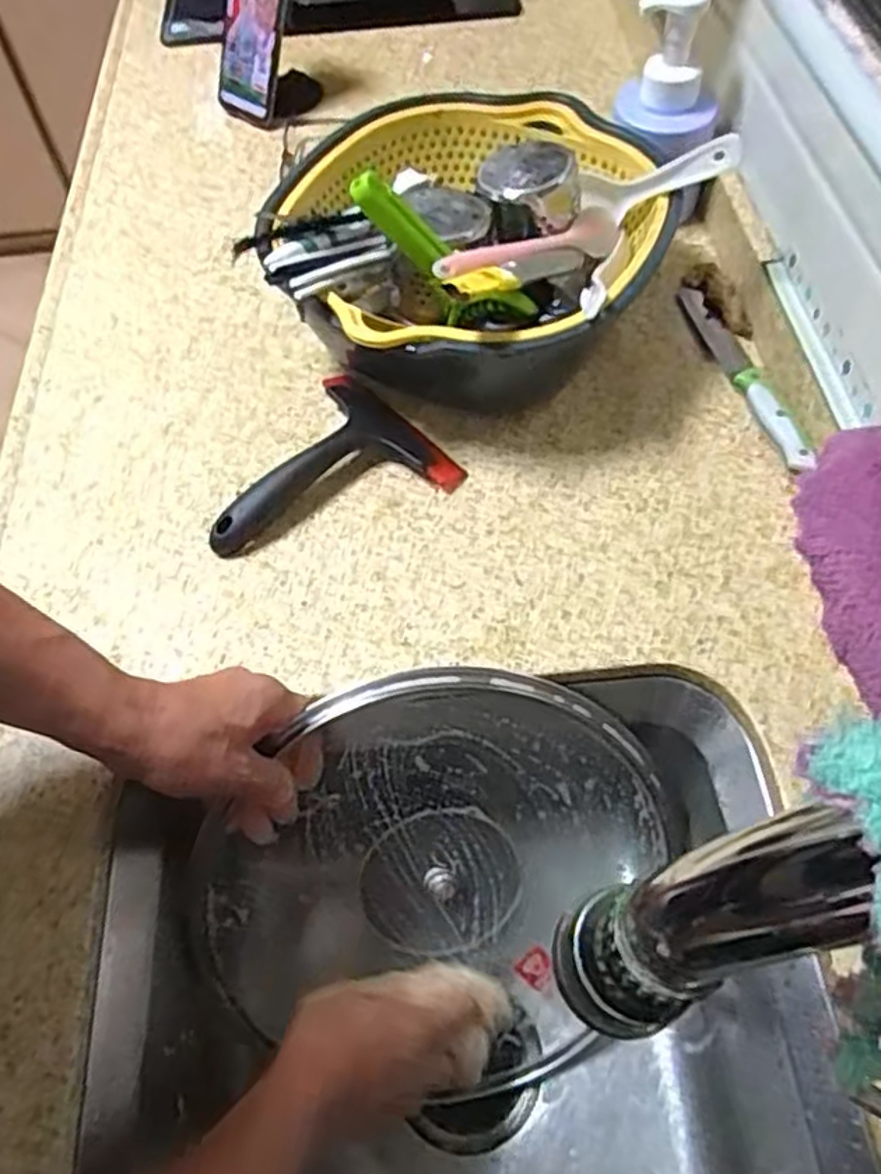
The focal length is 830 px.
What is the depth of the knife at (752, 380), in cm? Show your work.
Opposite edges: (681, 286), (810, 469)
Physical size across the line of sight ≈ 17.0 cm
Size in pixels = √((810 - 681)² + (469 - 286)²) = 224 px
Depth = focal length · physical size / size in pixels = 830 · 17.0 / 224 = 63.0 cm
